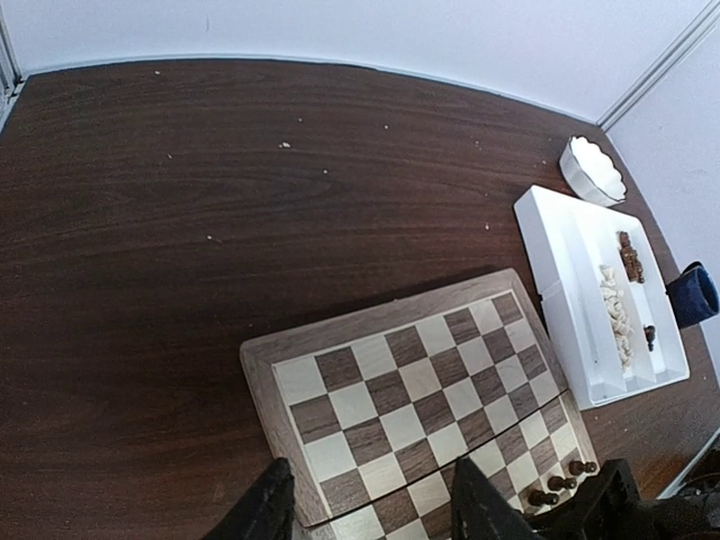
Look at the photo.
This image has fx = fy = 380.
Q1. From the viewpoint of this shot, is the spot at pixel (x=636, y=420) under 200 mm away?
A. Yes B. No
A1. B.

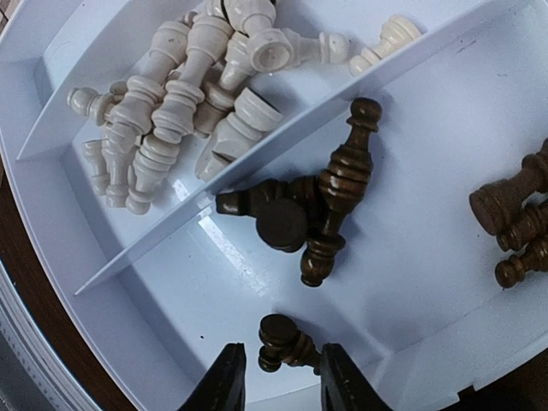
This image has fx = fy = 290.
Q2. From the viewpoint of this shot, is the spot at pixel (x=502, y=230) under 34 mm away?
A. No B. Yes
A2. A.

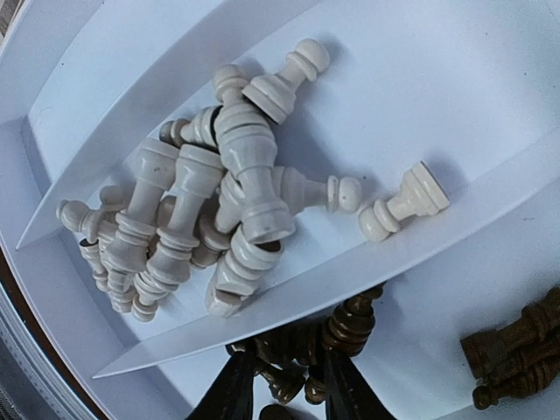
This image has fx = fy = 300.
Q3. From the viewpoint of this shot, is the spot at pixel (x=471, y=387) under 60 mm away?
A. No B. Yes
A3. A.

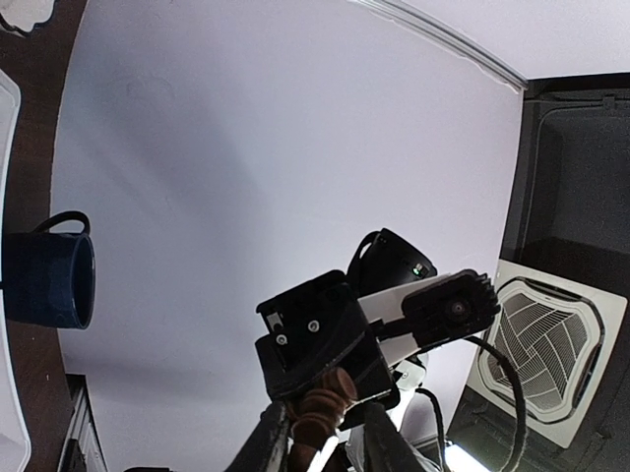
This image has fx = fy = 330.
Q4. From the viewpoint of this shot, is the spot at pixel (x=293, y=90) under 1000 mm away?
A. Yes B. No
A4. A.

